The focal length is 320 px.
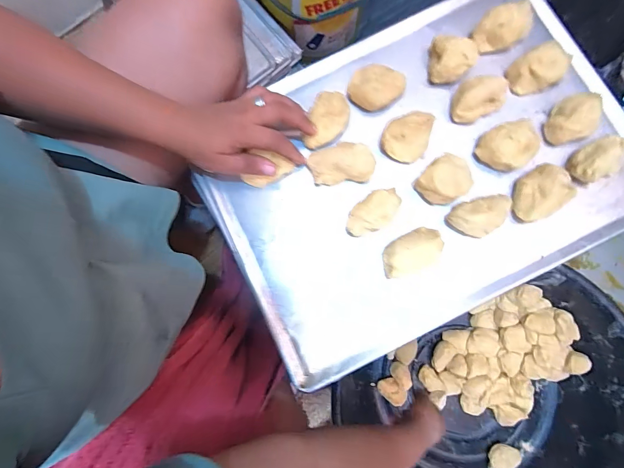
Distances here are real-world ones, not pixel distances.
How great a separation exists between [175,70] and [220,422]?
0.421 meters

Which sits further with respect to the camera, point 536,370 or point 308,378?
point 536,370

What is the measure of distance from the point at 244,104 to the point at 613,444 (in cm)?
88.0

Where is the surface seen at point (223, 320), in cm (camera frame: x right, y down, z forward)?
(-14.0, 13.7, 51.5)

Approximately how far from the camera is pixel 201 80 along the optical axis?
0.417 metres

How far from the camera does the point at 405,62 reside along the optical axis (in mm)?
379

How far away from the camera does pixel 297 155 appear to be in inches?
13.78

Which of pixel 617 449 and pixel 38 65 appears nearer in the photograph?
pixel 38 65

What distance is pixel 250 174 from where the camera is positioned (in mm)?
347

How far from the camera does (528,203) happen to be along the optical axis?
0.336m

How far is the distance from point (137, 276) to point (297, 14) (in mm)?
613

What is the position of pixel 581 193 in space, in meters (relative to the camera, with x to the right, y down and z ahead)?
(0.295, -0.044, 0.354)

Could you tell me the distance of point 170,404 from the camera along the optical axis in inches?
13.61

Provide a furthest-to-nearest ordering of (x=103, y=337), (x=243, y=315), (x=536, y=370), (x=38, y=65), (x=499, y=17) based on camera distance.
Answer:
(x=536, y=370) → (x=243, y=315) → (x=499, y=17) → (x=38, y=65) → (x=103, y=337)

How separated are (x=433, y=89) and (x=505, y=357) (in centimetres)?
58.4

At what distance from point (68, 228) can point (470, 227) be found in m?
0.358

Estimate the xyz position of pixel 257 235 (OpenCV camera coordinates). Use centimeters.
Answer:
(-6.0, 0.1, 35.8)

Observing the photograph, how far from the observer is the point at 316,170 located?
13.91 inches

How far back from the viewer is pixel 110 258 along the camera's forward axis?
29.8 cm

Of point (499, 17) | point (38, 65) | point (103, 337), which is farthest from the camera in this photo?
point (499, 17)

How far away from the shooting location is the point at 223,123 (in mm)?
327

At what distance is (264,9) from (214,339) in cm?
68.5

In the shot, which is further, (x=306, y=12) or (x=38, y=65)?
(x=306, y=12)
